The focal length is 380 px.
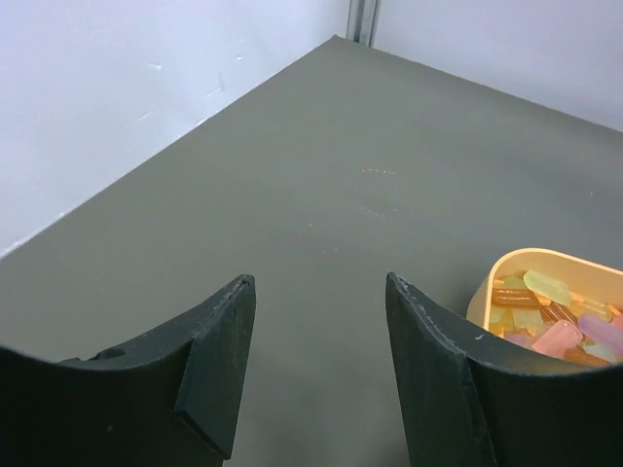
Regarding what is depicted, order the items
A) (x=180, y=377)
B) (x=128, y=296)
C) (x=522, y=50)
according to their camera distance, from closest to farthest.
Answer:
1. (x=180, y=377)
2. (x=128, y=296)
3. (x=522, y=50)

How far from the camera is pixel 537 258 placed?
22.2 cm

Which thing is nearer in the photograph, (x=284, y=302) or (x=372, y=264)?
(x=284, y=302)

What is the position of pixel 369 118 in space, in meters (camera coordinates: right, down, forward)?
(0.052, -0.114, 0.372)

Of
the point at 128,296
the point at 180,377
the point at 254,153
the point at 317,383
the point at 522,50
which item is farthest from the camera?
the point at 522,50

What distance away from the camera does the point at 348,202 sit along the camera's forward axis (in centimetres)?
29.6

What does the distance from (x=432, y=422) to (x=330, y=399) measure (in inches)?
4.97

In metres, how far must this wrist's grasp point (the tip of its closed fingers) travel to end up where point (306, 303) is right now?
0.092

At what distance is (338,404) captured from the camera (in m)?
0.200

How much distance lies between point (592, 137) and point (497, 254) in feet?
0.689

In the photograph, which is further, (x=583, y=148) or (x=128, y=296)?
(x=583, y=148)

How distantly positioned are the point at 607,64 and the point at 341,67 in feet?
0.928

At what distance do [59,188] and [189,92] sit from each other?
12.9cm

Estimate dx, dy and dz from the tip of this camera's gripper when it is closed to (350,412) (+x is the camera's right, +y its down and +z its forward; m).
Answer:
(0.017, 0.074, 0.049)

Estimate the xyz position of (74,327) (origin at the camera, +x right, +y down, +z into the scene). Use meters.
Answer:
(-0.140, 0.054, 0.217)

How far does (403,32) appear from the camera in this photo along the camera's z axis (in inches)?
19.46

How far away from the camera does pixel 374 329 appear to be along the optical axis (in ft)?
0.752

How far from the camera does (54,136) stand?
0.800 ft

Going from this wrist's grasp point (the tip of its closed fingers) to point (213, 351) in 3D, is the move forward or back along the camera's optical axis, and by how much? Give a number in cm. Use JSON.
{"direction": "back", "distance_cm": 5.6}

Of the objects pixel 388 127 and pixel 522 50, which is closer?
pixel 388 127

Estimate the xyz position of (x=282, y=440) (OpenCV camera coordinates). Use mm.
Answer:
(-17, 102, 188)

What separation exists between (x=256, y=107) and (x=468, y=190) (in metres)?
0.213

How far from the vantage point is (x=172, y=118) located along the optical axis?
12.57 inches

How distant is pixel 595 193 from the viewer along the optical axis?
322 millimetres

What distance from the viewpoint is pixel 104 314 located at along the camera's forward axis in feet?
0.733

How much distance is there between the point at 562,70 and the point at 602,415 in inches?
19.68

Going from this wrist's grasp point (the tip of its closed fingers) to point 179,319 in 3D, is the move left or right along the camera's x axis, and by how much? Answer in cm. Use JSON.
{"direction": "left", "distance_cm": 3.6}
